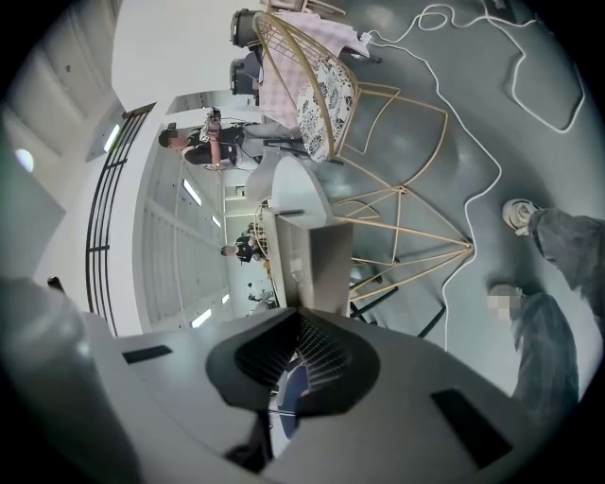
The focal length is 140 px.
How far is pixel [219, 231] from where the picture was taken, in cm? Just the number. 520.8
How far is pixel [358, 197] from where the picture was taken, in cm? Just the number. 99.1
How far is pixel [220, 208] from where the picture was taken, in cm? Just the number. 527.5
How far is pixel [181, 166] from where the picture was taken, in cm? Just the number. 280.6
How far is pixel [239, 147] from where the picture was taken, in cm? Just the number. 111.4
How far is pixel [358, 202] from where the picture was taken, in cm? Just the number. 100.0
